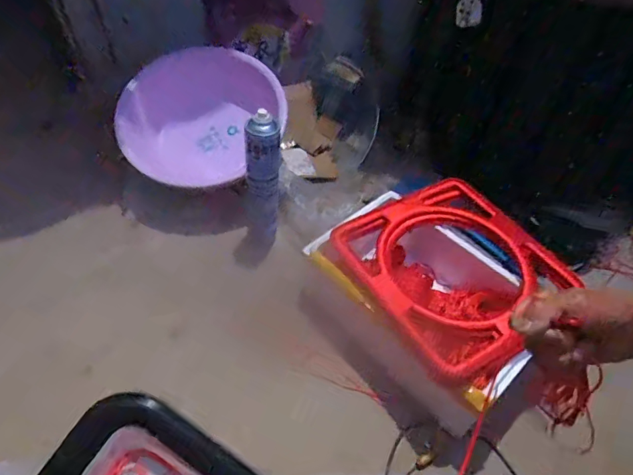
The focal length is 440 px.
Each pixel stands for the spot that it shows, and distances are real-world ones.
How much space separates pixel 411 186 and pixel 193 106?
2.089ft

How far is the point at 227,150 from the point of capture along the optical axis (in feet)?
3.775

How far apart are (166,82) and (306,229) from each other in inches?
20.09

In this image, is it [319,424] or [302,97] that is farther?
[302,97]

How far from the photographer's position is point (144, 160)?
115.7 centimetres

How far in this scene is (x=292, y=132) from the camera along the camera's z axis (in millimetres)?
1218

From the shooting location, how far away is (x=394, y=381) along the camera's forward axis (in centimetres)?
79.8

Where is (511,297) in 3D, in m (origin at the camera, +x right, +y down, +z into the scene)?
(0.378, 0.116, 0.854)

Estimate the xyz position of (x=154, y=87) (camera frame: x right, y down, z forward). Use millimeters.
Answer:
(-398, -368, 1085)

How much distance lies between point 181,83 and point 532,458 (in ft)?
3.571

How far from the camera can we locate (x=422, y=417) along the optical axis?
0.750 m

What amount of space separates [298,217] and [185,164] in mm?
392

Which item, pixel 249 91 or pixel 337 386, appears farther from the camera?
pixel 249 91

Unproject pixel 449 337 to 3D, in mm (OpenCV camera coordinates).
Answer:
(210, 157, 693)

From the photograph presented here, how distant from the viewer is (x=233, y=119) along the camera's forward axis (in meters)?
1.140

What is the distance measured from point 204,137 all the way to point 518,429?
968 millimetres

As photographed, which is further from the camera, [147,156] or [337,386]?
[147,156]

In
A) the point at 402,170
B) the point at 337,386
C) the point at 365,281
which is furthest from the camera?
the point at 402,170

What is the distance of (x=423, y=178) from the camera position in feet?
4.114

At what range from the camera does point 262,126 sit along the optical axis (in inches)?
31.63

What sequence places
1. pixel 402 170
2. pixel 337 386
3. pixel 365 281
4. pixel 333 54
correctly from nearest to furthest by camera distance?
pixel 365 281 → pixel 337 386 → pixel 333 54 → pixel 402 170

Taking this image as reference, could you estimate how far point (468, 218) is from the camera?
2.867 ft

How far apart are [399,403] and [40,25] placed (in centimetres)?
97.8
